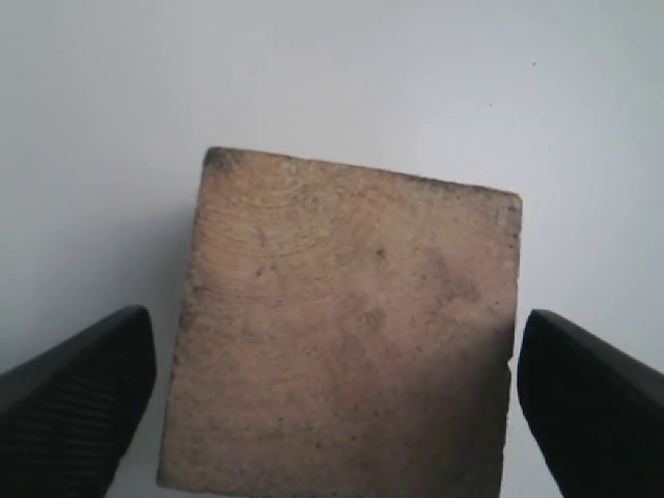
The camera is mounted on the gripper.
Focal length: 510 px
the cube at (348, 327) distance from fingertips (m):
0.02
